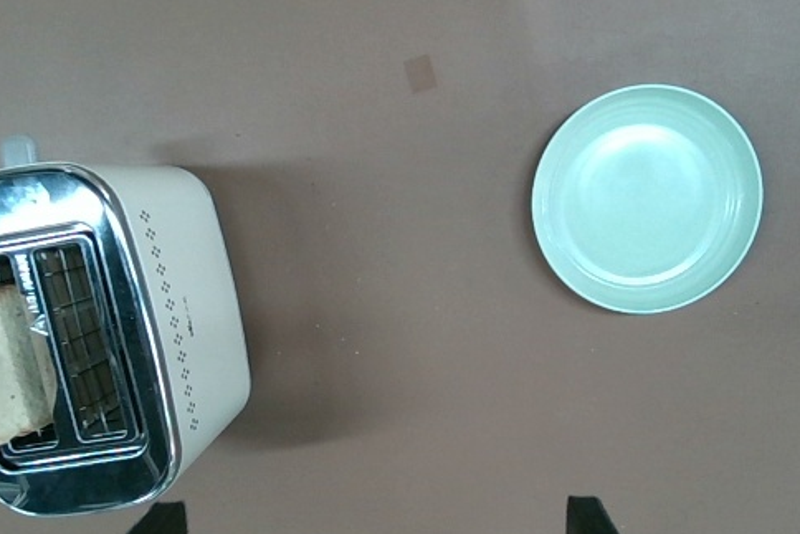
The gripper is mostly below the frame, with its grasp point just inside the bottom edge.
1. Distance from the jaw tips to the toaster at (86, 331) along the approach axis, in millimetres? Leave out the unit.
282
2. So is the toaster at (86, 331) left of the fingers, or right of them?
left
